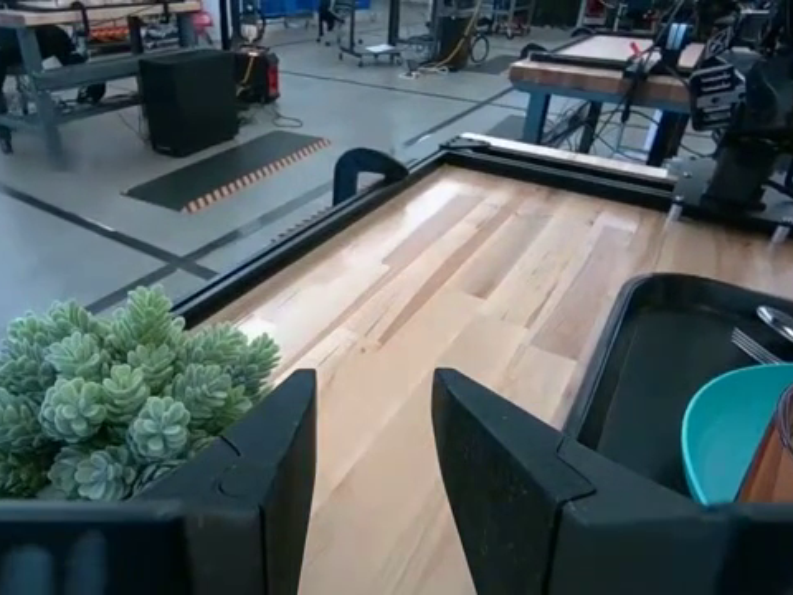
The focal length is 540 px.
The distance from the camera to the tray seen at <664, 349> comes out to 0.433 m.
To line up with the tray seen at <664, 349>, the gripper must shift right.
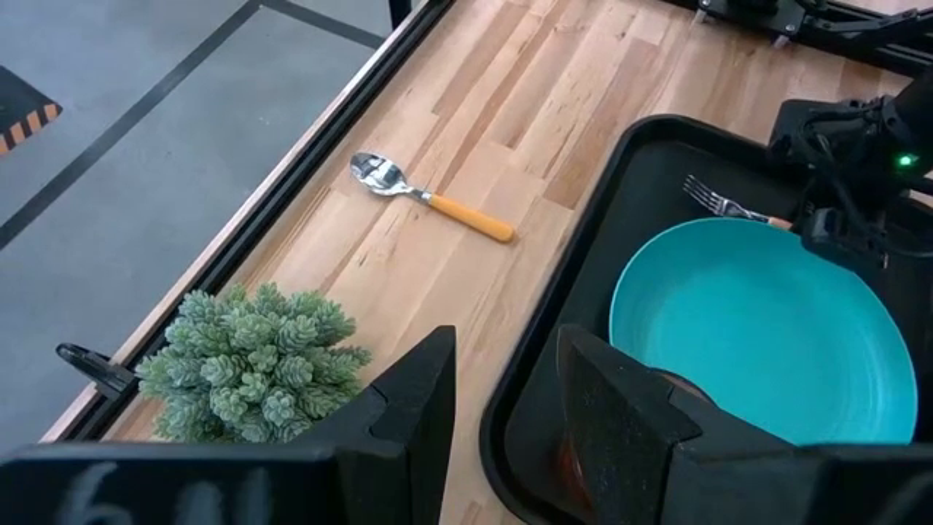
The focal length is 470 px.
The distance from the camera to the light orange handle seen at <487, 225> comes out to 0.494 m.
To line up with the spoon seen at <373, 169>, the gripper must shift left.
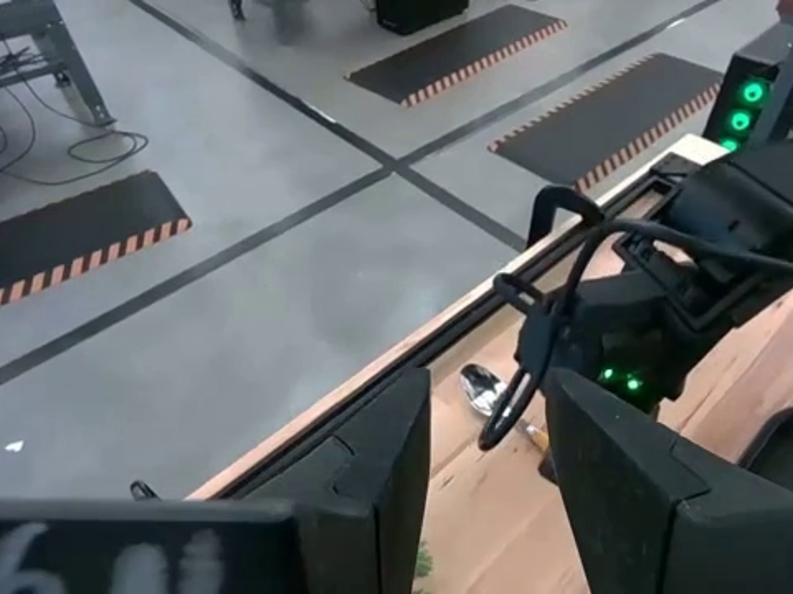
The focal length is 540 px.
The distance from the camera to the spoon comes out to 0.552 m.
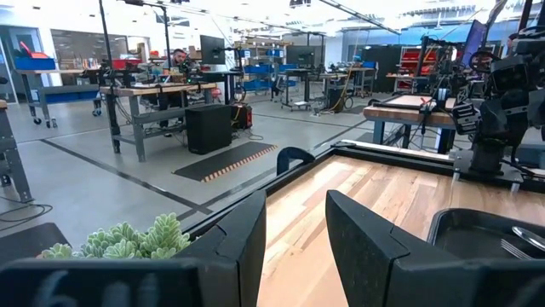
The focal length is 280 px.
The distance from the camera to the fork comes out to 0.384 m.
